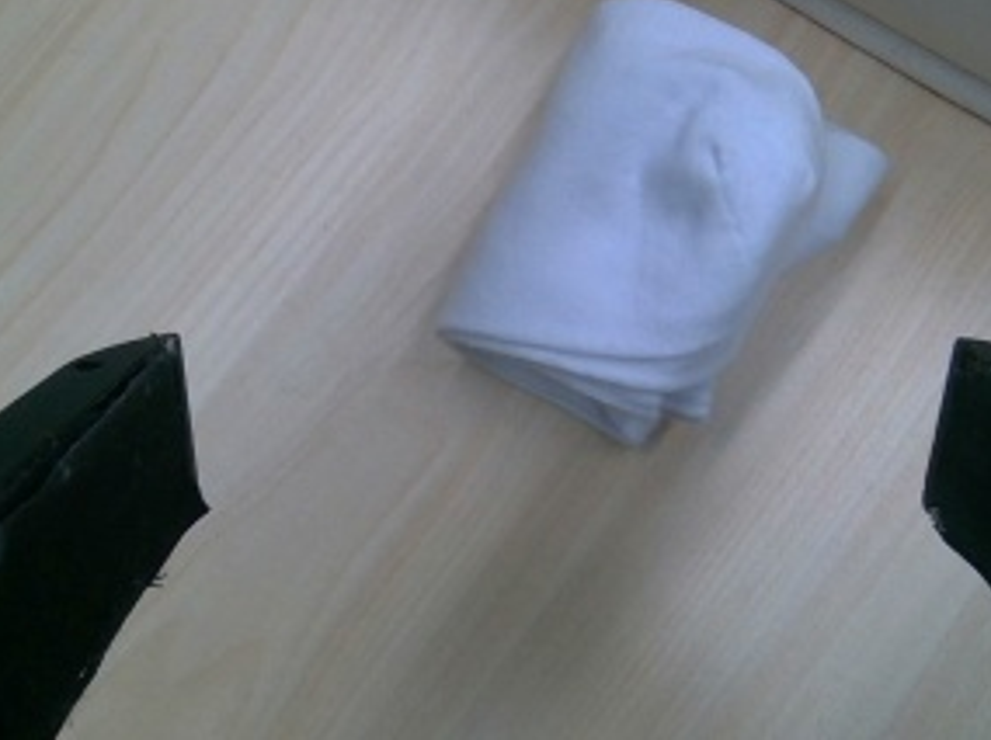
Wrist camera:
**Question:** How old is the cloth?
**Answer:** I can't tell the cloth's age from the photo.

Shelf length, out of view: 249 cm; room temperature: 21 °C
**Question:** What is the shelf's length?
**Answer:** 249 cm

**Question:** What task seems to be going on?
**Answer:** Picking up or folding a cloth

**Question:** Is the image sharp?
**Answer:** No, it's somewhat blurry

**Question:** Where along the depth axis is the cloth at column 655, row 220, counting from the camera (mm)? Return JSON.
**Answer:** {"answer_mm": 161}

